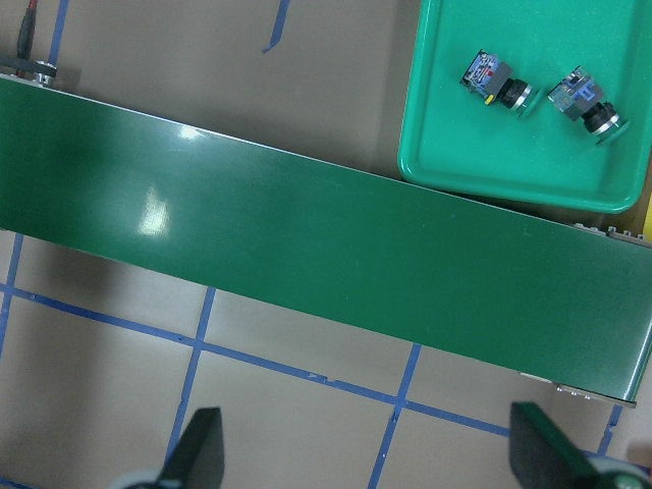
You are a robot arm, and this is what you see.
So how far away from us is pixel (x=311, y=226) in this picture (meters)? approximately 0.467 m
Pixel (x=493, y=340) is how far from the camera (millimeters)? approximately 466 mm
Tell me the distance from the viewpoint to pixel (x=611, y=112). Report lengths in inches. approximately 18.4 in
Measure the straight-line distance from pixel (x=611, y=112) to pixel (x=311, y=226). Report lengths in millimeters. approximately 319 mm
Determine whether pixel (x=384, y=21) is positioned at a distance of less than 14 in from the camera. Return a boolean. false
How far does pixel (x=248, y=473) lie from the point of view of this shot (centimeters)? approximately 57.3 cm
